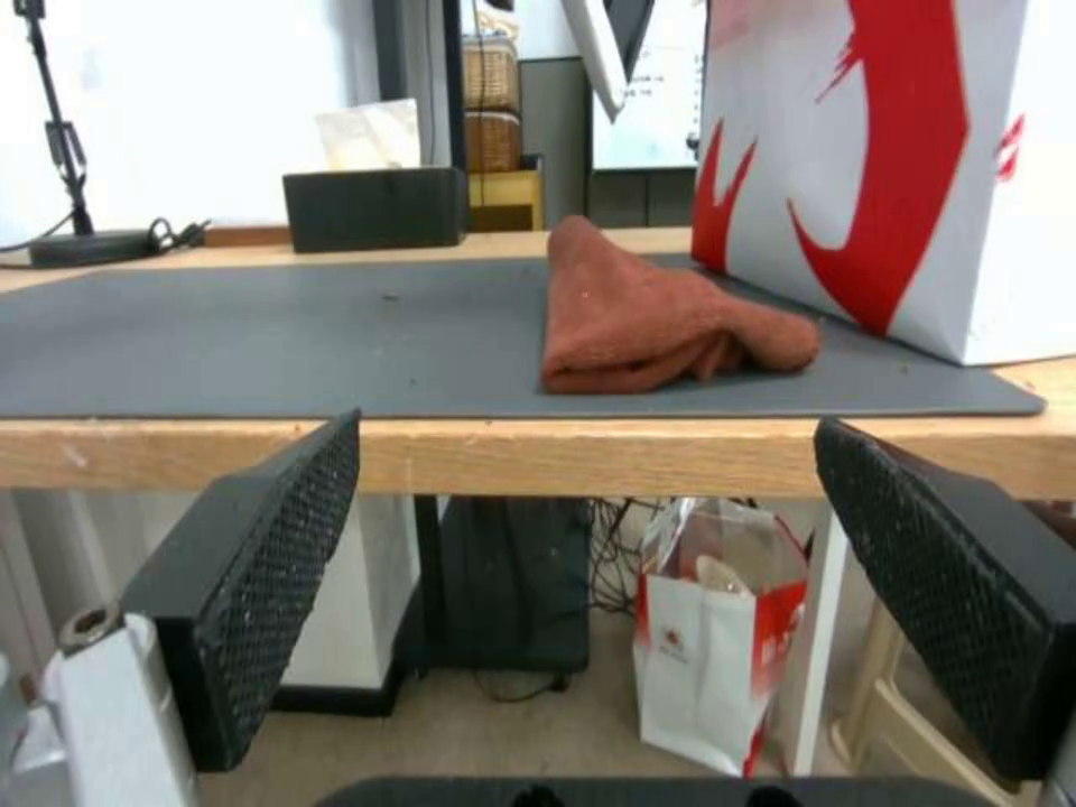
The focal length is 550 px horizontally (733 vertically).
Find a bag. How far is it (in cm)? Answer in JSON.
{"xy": [723, 581], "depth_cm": 106.1}
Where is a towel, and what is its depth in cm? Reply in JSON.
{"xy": [633, 326], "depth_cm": 25.2}
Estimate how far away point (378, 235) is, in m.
0.757
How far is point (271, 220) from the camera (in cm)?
88.8
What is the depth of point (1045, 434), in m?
0.214
